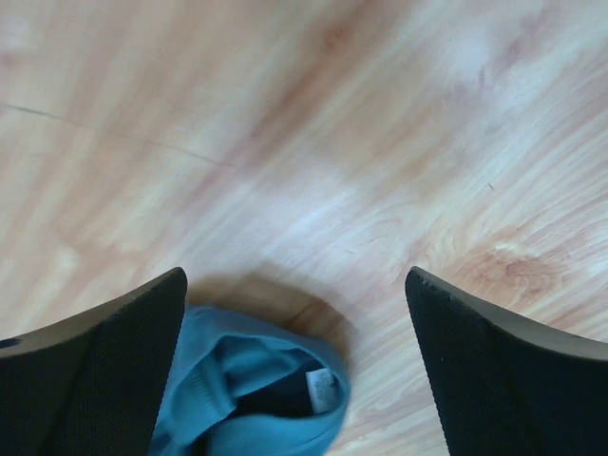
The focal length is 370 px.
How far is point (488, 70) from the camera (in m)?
0.147
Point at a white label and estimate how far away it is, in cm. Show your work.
Pixel: (321, 384)
Opposite edges: (309, 393), (336, 388)
Apparent size = √((336 - 309)² + (393 - 388)²) = 27 px
True size ≈ 1.7 cm
Depth = focal length · true size / apparent size = 370 · 1.7 / 27 = 23.3 cm
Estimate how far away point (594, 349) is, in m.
0.068
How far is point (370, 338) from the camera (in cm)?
22.2
